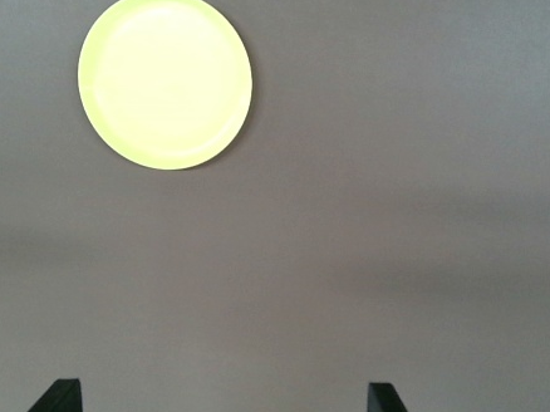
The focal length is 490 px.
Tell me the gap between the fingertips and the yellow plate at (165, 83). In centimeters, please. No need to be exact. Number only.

43

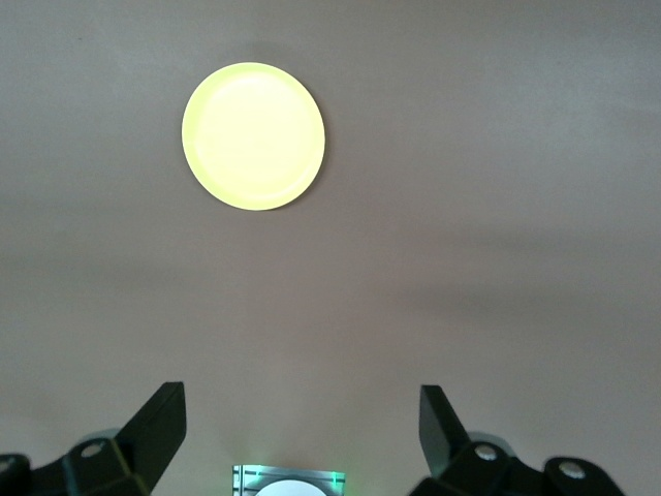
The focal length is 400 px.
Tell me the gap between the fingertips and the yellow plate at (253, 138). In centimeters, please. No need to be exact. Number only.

43

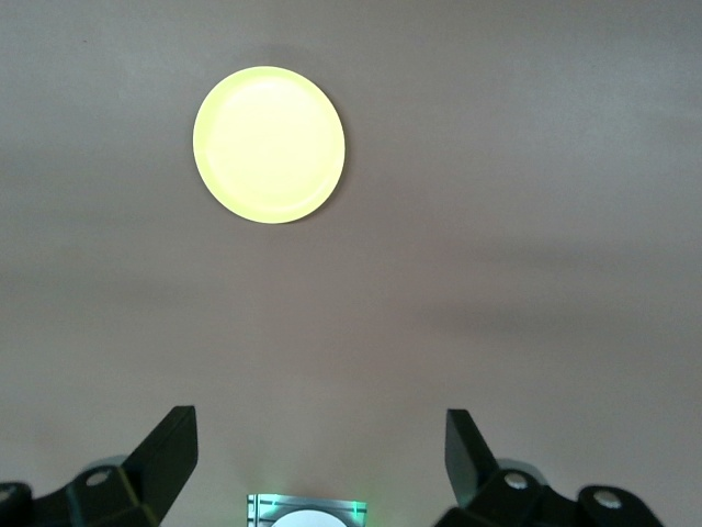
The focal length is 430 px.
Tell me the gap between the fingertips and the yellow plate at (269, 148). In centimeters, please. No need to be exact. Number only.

43

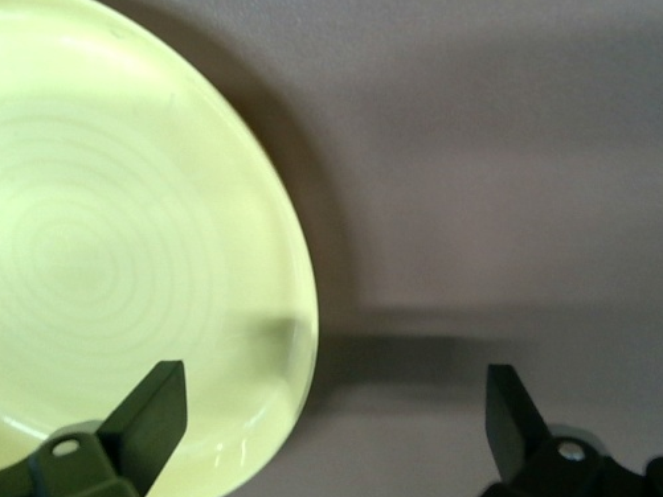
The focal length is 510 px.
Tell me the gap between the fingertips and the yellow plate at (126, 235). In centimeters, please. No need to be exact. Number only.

8

